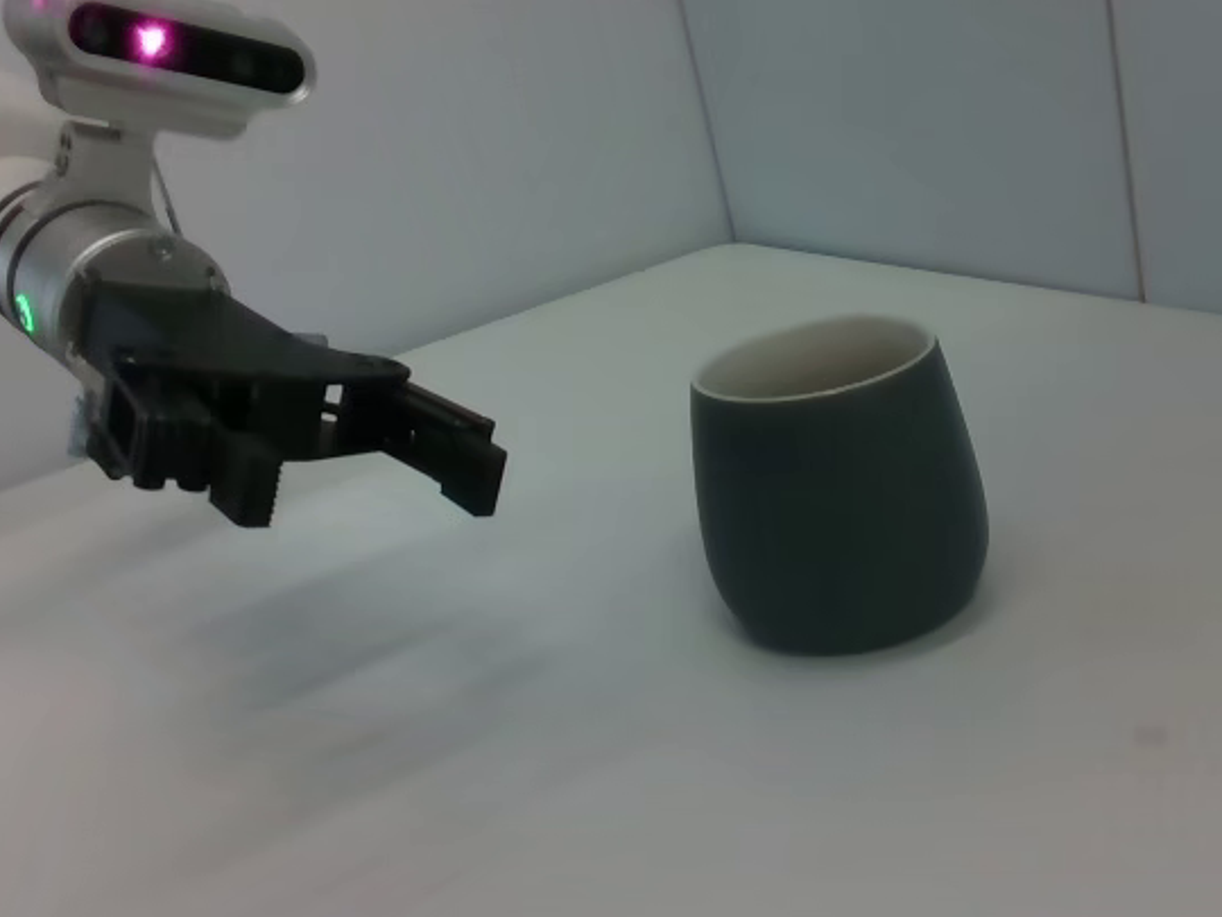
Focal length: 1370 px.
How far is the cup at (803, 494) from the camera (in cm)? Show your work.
Real span ~ 9.2 cm
Endpoints: (701, 515), (974, 460)
Apparent span = sqrt((974 - 701)**2 + (515 - 460)**2) = 278 px
Depth = focal length * real span / apparent span = 1370 * 9.2 / 278 = 45.3 cm
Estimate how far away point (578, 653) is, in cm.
47.6
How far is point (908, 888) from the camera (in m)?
0.332
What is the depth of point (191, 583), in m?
0.619
